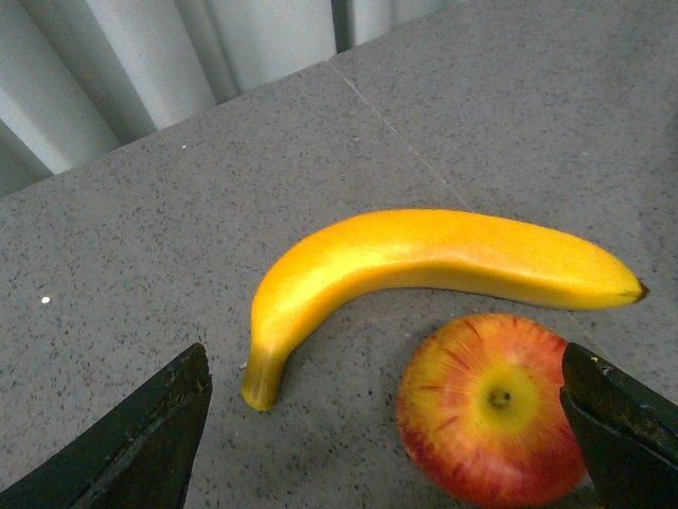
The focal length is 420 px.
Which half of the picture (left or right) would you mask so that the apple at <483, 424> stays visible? left
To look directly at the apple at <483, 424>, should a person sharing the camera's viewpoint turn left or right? right
